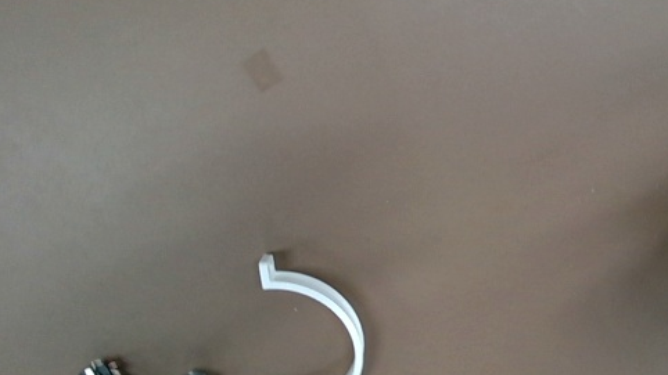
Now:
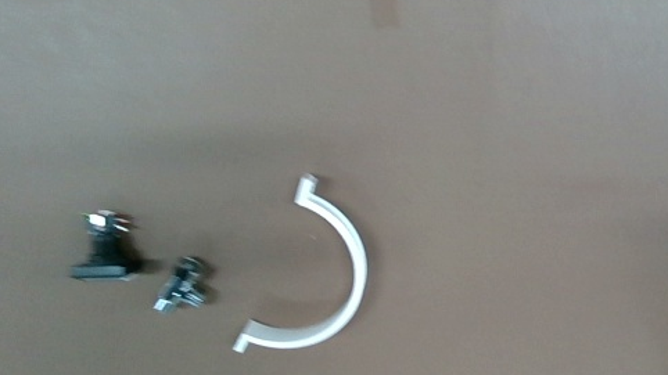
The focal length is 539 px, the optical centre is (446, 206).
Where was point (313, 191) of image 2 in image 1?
[275, 269]
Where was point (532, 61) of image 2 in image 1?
[430, 57]
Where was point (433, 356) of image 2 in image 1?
[458, 372]
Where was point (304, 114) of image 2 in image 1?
[233, 200]
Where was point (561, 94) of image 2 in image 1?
[474, 78]
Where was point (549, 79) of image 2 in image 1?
[455, 68]
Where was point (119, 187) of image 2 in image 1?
[97, 336]
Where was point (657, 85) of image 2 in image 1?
[567, 27]
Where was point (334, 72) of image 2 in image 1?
[243, 149]
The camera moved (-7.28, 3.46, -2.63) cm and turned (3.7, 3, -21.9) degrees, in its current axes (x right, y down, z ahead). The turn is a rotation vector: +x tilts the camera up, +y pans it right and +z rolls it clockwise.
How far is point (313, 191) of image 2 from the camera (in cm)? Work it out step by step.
In image 1: (275, 269)
Lens distortion: small
Corrected for the turn = (275, 269) rotated by (-3.7, -3, 21.9) degrees = (225, 230)
Disparity in x = 225 - 313 = -88 px
Pixels from centre = 225 - 446 = -221 px
Depth = (focal length * move right - pixels from centre * move ahead) / disparity = (539 * (-7.28) - (-221) * (-2.63)) / (-88) = (-3923.92 - 581.23) / (-88) = -4505.15 / (-88) = 51.2 cm
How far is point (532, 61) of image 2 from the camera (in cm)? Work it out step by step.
In image 1: (430, 57)
Lens distortion: small
Corrected for the turn = (430, 57) rotated by (-3.7, -3, 21.9) degrees = (452, 92)
Disparity in x = 452 - 532 = -80 px
Pixels from centre = 452 - 446 = 6 px
Depth = (focal length * move right - pixels from centre * move ahead) / disparity = (539 * (-7.28) - 6 * (-2.63)) / (-80) = (-3923.92 - (-15.78)) / (-80) = -3908.14 / (-80) = 48.9 cm
